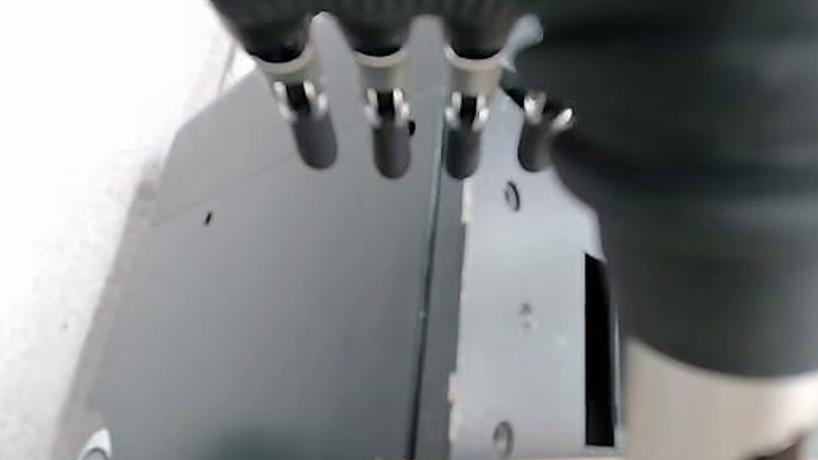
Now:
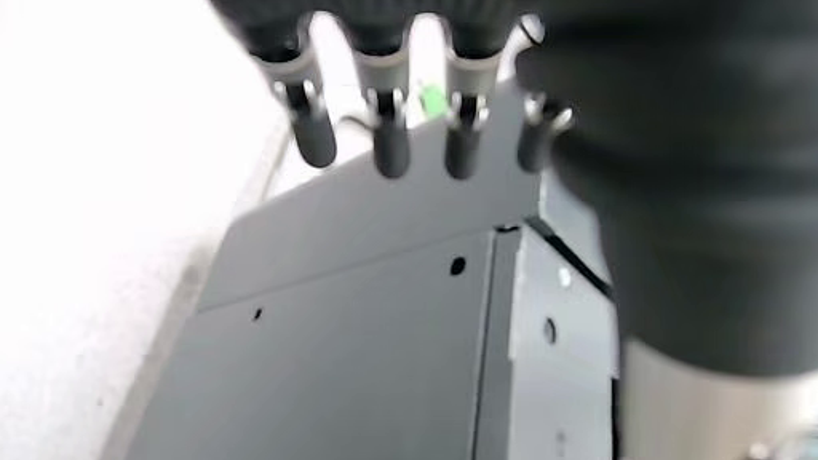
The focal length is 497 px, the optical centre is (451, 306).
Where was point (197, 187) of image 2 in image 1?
[138, 91]
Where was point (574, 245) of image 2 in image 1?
hidden
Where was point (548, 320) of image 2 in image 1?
[510, 184]
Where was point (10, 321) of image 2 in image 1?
out of view
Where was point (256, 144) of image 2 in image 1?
[200, 40]
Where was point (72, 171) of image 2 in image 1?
out of view
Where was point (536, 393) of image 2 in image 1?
[494, 262]
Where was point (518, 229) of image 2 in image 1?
hidden
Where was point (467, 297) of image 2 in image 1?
[416, 164]
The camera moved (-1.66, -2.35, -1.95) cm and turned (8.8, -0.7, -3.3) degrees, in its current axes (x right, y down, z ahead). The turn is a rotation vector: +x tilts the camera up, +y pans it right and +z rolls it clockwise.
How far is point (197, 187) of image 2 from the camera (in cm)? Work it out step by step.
Same point in image 1: (138, 91)
Lens distortion: small
Corrected for the turn = (138, 91) rotated by (-8.8, 0.7, 3.3) degrees = (173, 162)
Disparity in y = 162 - 187 = -25 px
Pixels from centre = 162 - 306 = -144 px
Depth = (focal length * move down - pixels from centre * move ahead) / disparity = (497 * (-2.35) - (-144) * (-1.95)) / (-25) = (-1167.95 - 280.8) / (-25) = -1448.75 / (-25) = 58.0 cm
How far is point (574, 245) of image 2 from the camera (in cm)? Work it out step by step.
Same point in image 1: hidden, so can't triangulate
Depth ~ 25.9 cm
